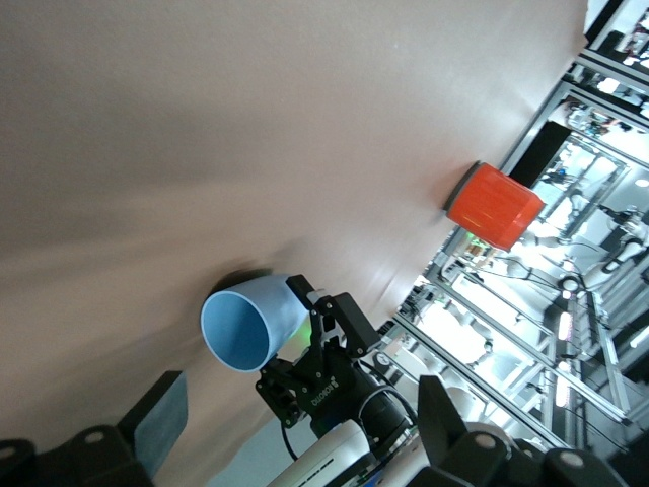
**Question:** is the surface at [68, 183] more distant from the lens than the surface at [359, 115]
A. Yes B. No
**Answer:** B

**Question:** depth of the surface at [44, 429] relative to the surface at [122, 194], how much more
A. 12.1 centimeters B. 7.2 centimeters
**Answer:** B

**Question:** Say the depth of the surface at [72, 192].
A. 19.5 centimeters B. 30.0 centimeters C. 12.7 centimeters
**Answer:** A

